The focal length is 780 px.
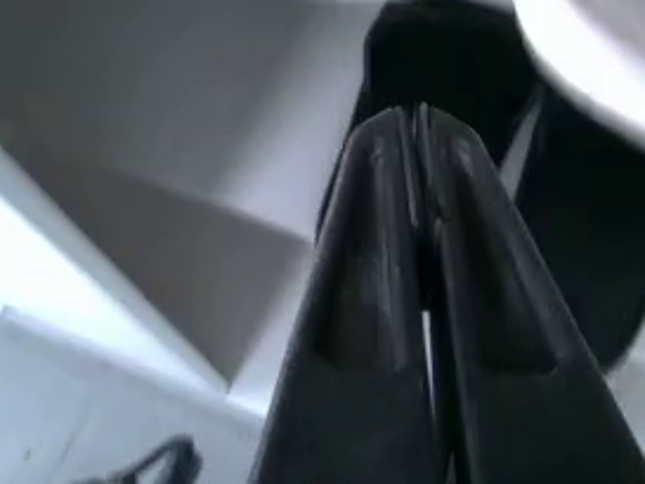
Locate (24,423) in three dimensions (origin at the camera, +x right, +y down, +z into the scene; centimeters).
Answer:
(-29.4, 17.9, 79.2)

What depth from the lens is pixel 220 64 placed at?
1.426 feet

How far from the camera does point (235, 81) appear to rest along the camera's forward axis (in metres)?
0.431

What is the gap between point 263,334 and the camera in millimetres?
628

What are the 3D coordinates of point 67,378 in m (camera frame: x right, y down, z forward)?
(-0.257, 0.137, 0.802)

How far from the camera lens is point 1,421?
0.795 meters

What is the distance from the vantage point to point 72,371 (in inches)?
31.52

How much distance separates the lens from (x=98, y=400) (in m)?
0.794

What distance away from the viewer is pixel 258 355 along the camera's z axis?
0.628 metres

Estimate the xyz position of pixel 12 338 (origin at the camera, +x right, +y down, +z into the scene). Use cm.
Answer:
(-31.7, 9.8, 81.4)

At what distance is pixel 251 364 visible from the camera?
628 mm

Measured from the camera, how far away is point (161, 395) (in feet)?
2.596
